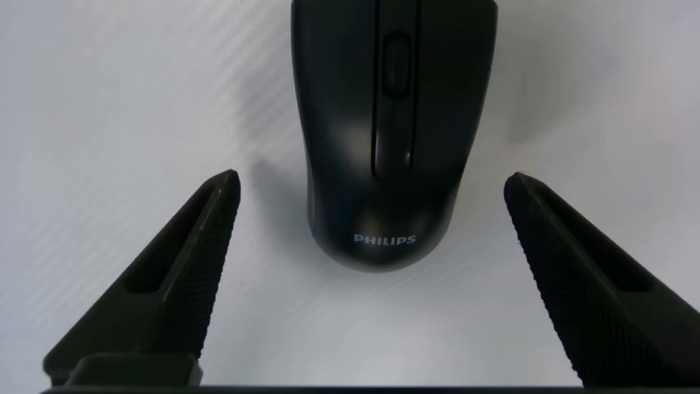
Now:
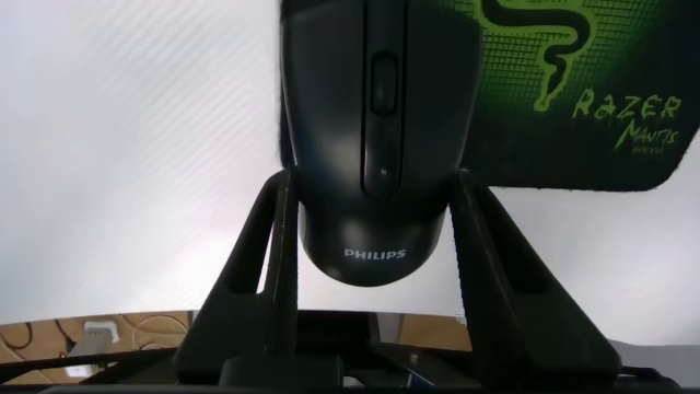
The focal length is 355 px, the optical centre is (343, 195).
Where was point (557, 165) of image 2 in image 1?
out of view
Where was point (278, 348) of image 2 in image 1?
on the gripper
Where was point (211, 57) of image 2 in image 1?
out of view
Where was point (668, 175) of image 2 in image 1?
out of view
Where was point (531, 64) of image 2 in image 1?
out of view
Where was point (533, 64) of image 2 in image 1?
out of view
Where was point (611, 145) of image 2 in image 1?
out of view
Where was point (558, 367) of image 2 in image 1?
on the gripper
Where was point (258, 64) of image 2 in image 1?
out of view
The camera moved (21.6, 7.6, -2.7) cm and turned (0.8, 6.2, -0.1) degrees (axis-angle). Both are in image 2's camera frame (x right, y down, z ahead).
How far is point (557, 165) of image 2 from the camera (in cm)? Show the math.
Match in image 1: out of view, so can't triangulate
Estimated depth ~ 24.0 cm
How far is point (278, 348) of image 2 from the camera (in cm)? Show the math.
Match in image 1: it moves with the camera, so can't triangulate
Estimated depth ~ 7.3 cm
